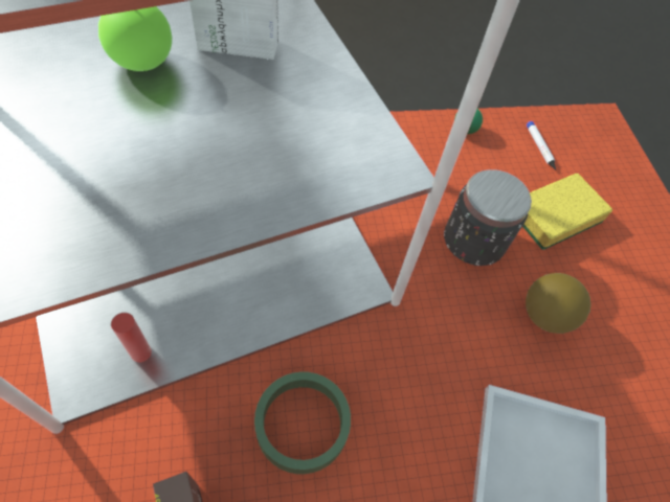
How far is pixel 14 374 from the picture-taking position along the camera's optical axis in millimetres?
532

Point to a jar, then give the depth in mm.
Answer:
(487, 217), 568 mm

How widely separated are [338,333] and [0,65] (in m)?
0.41

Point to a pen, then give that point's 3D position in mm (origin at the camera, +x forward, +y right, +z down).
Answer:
(541, 144), at (753, 294, -151)

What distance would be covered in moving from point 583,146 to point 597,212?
0.489 feet

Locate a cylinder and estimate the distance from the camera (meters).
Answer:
(131, 337), 0.492 meters

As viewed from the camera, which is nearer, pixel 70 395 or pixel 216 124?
pixel 216 124

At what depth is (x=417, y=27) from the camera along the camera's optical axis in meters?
2.46

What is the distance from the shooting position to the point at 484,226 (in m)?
0.58

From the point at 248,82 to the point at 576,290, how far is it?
0.39m

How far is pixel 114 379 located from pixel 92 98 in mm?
270

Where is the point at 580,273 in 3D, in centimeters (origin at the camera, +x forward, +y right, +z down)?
(65.1, 30.2, 2.8)

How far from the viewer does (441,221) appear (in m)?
0.68

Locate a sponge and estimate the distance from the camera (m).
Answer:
(563,211), 0.665 m

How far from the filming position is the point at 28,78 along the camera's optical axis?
464mm

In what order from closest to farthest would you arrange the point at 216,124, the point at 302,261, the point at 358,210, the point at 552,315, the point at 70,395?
the point at 358,210
the point at 216,124
the point at 70,395
the point at 552,315
the point at 302,261

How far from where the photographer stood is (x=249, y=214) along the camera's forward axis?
0.40m

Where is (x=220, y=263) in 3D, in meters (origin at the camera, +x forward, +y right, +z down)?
(0.611, -0.132, 0.014)

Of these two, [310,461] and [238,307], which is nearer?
[310,461]

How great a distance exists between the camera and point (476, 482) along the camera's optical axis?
1.651 feet

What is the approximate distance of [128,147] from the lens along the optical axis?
430mm
